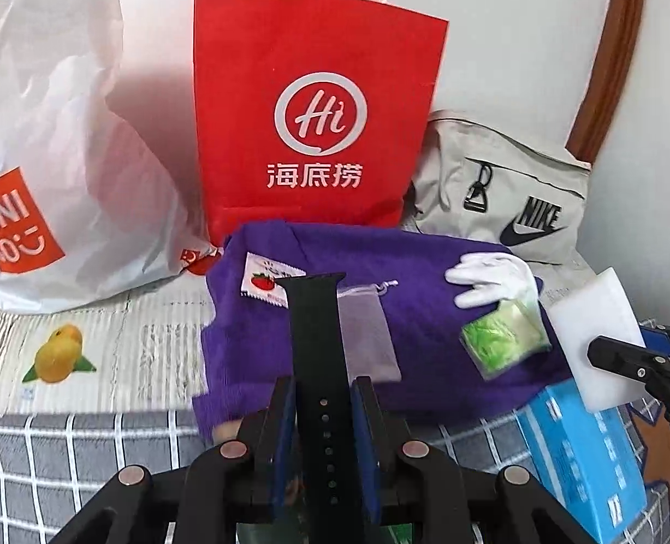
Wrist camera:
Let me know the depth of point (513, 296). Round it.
Roughly 13 in from the viewpoint.
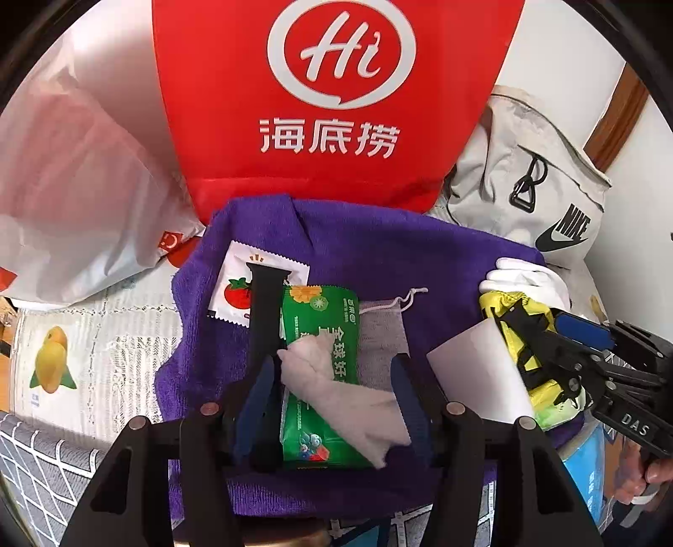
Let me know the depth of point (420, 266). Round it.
Roughly 9 in from the viewpoint.
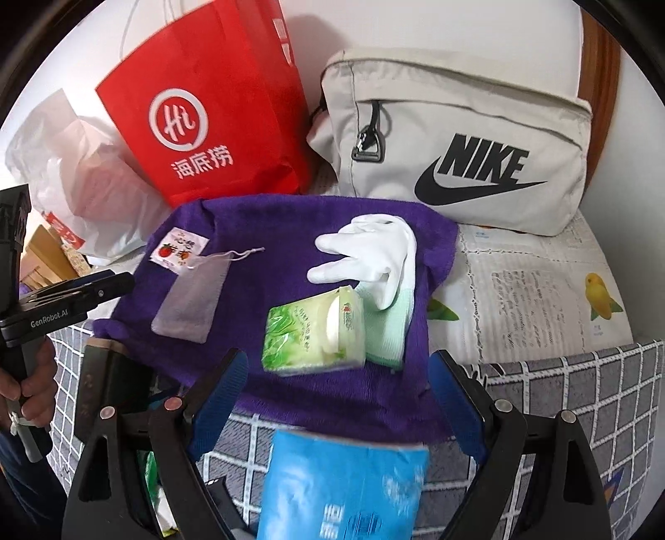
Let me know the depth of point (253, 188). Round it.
Roughly 11 in from the viewpoint.
